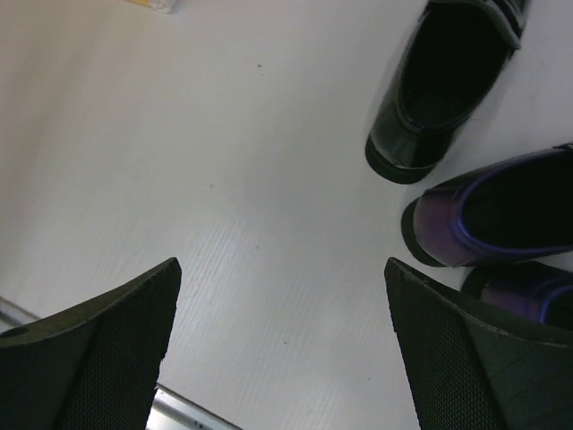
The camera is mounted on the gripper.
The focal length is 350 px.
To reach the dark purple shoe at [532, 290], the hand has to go right.
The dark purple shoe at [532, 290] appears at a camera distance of 241 millimetres.
